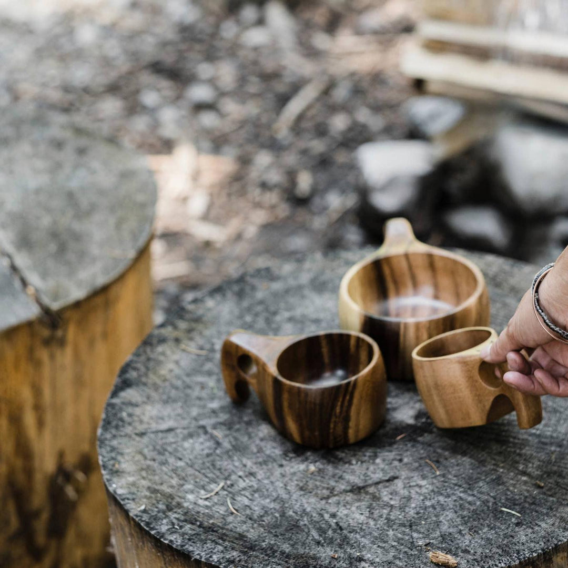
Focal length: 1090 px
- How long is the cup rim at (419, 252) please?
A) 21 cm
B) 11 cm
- B)
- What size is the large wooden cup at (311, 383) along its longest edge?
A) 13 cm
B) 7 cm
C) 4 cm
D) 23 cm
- A)
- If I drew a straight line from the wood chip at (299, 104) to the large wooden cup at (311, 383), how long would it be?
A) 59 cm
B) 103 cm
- B)
